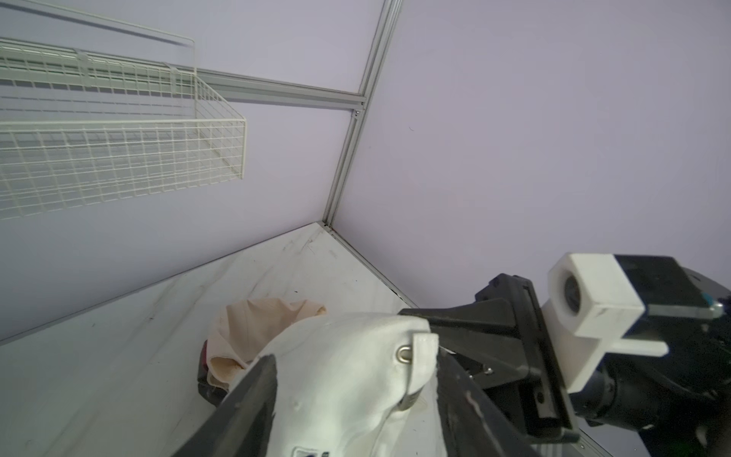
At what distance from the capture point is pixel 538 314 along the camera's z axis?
0.631ft

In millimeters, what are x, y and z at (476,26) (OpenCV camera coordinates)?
(243, -389, 533)

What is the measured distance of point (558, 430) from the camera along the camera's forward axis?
151 millimetres

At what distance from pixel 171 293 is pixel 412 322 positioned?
557mm

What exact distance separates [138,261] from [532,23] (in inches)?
34.23

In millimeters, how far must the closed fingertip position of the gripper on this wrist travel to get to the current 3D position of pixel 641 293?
131

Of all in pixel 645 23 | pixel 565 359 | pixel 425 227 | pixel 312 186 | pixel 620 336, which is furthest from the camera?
pixel 312 186

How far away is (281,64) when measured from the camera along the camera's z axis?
0.495 meters

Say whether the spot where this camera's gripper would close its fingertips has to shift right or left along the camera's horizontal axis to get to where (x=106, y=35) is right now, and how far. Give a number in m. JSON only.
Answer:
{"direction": "left", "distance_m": 0.305}

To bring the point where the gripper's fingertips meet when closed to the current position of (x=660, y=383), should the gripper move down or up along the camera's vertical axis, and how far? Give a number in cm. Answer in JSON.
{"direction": "down", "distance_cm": 5.3}

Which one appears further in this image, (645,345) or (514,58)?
(514,58)

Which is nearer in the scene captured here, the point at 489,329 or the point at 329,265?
the point at 489,329

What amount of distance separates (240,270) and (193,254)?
0.108 meters

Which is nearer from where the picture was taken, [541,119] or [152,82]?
[152,82]

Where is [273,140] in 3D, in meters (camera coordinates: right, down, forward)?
(-0.195, -0.180, 0.583)

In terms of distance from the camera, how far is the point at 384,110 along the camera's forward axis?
2.324 ft

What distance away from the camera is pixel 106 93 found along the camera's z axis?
0.332m

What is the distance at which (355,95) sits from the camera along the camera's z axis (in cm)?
69.3

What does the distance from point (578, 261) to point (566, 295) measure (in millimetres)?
21

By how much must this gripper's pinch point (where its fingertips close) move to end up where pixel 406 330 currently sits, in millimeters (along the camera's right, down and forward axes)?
(32, 17, 80)

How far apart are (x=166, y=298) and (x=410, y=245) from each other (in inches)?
23.75

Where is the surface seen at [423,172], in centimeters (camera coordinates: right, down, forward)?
(17.0, -13.2, 68.5)

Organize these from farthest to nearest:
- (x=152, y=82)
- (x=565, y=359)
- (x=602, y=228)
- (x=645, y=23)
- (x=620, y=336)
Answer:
(x=602, y=228)
(x=645, y=23)
(x=152, y=82)
(x=565, y=359)
(x=620, y=336)

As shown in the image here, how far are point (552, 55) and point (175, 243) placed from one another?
0.821 m

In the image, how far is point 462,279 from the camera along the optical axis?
2.285 ft

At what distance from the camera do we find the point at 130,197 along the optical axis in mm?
433

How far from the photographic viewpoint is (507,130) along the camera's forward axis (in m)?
0.547
